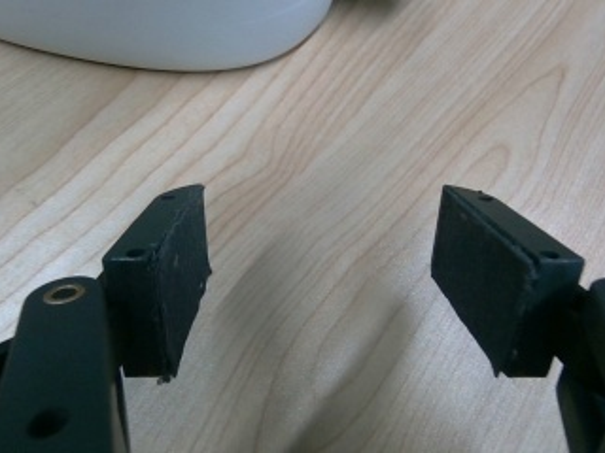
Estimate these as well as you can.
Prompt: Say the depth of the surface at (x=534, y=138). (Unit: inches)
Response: Approximately 5.7 inches

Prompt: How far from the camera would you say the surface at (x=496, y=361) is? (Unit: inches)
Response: Approximately 3.2 inches

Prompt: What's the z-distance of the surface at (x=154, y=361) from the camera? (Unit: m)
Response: Approximately 0.075 meters

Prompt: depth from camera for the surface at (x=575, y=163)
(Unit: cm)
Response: Approximately 14.2 centimeters

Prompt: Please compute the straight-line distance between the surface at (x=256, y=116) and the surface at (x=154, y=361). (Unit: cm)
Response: Approximately 9.5 centimeters

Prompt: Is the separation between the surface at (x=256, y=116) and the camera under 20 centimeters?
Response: Yes

